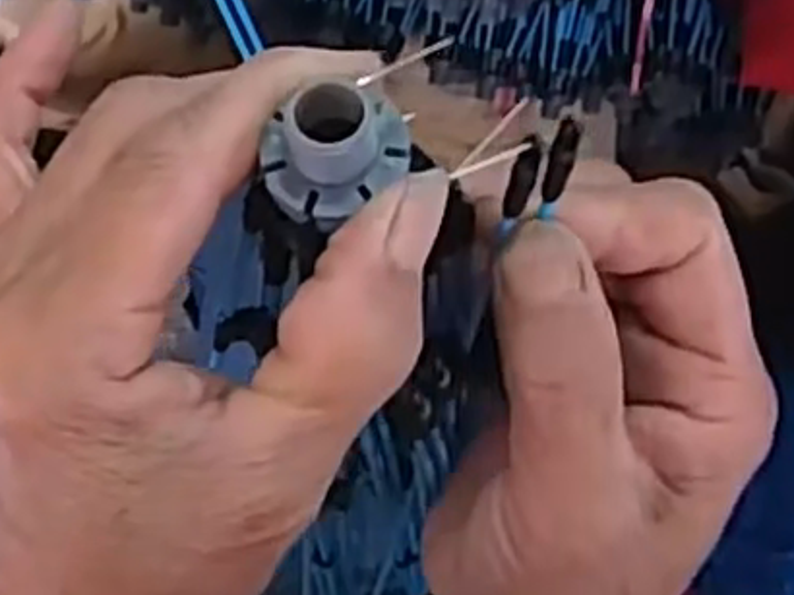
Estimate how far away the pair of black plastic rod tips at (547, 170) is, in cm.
22.1
